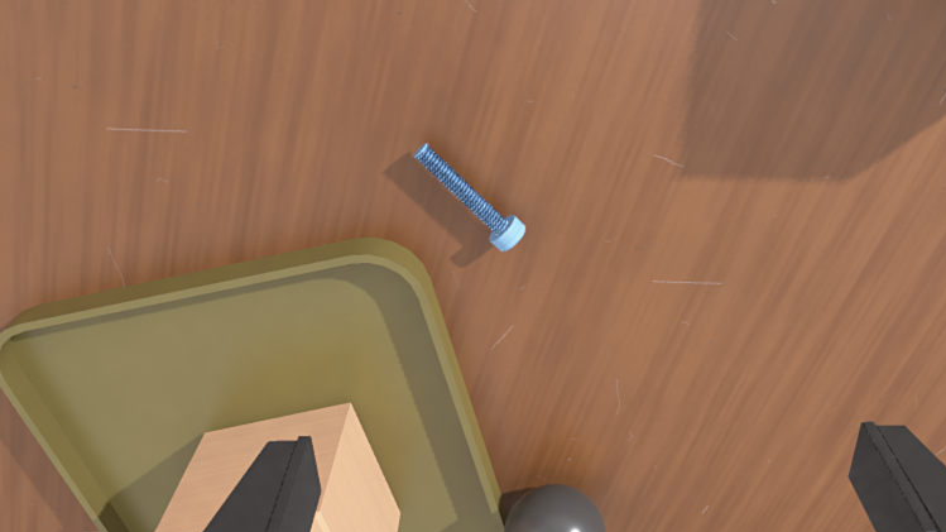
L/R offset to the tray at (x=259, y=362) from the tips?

4.1 in to the left

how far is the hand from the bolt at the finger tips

Approx. 5.6 in

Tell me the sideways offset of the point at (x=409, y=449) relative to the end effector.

2.1 in to the left

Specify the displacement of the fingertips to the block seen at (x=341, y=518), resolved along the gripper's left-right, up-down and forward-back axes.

2.7 in to the left, 4.4 in down, 3.9 in forward

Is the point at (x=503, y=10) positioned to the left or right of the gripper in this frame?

Left

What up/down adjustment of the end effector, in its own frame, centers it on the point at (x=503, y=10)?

1.6 in up

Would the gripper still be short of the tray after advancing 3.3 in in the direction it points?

Yes

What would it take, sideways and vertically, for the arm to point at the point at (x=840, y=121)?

3.6 in to the right, 0.2 in up

